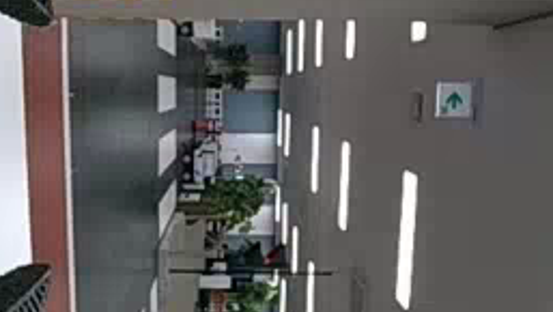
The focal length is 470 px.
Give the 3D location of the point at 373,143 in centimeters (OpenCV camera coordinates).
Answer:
(108.9, -14.9, 542.6)

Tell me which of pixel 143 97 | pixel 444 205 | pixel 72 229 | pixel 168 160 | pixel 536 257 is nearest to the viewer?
pixel 536 257

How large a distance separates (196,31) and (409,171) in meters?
5.795

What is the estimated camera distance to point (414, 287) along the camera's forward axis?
4.231 meters

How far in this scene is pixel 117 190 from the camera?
4.328 m

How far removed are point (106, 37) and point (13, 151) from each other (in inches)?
141.34

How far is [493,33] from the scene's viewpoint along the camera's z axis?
2981 millimetres

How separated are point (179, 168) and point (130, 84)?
456.6 cm

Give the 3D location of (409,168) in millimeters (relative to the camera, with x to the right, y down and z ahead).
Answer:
(1199, 116, 4353)

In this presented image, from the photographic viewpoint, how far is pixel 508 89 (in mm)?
2834

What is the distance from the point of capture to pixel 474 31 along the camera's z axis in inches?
126.45

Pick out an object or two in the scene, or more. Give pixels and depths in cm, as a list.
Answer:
- green-and-white arrow sign (455, 102): 313.7 cm

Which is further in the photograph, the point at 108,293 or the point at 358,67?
the point at 358,67

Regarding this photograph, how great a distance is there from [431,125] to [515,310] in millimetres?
1603

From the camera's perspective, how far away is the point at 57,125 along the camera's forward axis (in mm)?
2792

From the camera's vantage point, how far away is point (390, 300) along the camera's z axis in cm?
485.5

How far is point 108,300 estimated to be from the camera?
4054 mm

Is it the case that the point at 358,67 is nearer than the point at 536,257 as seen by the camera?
No
